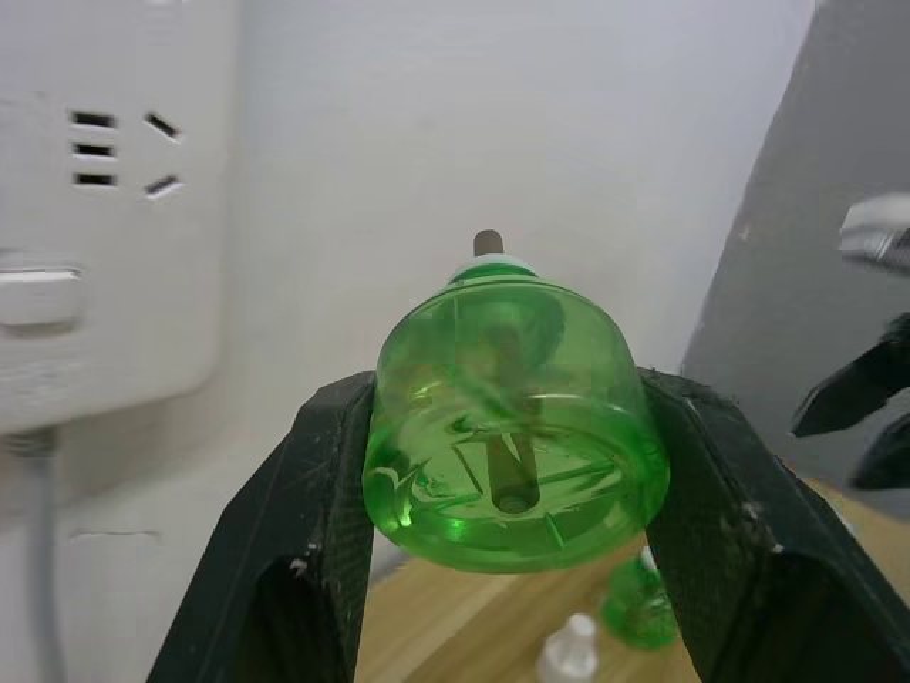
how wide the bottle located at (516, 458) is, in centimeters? Maybe 4.8 centimeters.
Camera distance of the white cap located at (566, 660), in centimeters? About 27.9 centimeters from the camera.
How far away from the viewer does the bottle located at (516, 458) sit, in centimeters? It's 7.7 centimeters away.
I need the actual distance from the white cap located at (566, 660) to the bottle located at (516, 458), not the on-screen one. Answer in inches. Around 9.9 inches, point to point.
